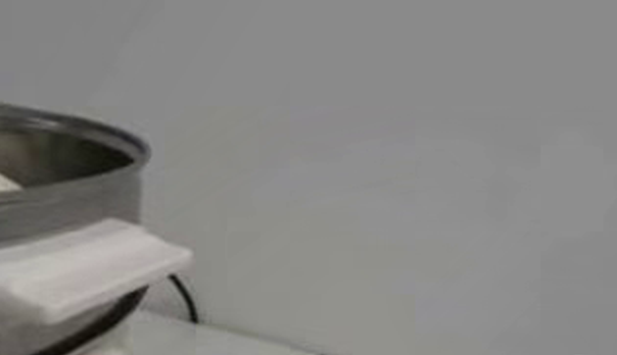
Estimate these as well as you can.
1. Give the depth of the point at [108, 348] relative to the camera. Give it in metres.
0.31 metres
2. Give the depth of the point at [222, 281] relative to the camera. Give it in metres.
0.66 metres
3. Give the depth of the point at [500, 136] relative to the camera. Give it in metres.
0.52 metres
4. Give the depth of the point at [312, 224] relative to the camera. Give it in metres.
0.61 metres
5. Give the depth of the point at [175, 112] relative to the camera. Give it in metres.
0.65 metres
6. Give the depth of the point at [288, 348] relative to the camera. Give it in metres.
0.63 metres
